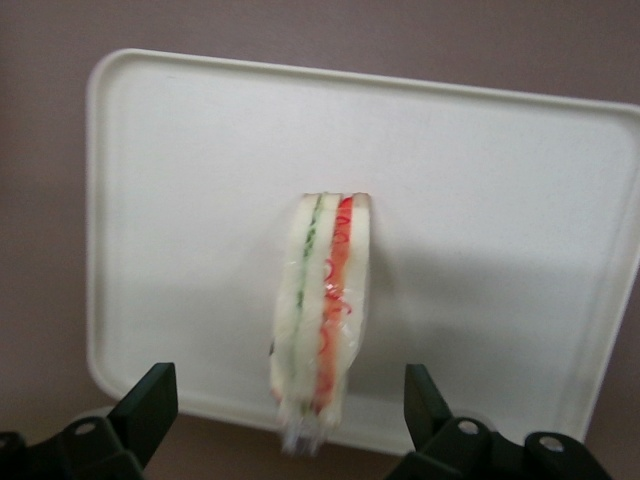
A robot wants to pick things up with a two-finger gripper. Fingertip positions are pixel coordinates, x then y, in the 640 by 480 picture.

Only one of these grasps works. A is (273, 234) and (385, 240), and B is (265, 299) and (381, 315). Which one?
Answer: B

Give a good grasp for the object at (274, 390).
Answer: [[265, 305], [379, 321]]

